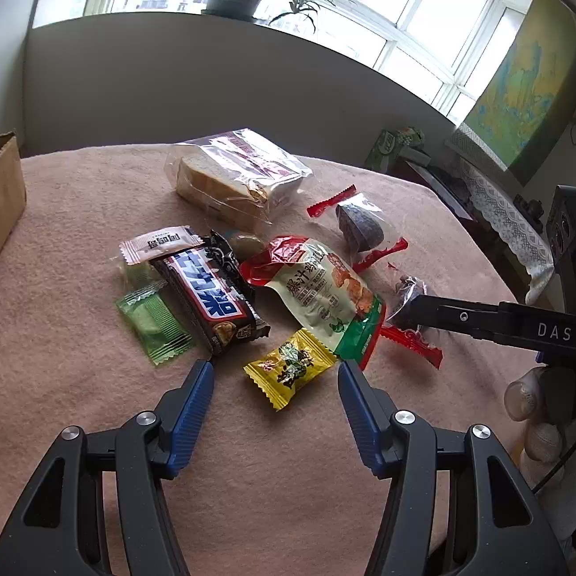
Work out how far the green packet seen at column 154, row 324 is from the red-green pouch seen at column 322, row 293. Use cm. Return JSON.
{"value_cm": 10.1}
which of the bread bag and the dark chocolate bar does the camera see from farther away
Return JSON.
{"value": "bread bag"}
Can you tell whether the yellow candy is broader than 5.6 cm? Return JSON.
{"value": false}
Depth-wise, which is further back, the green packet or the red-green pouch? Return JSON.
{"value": "red-green pouch"}
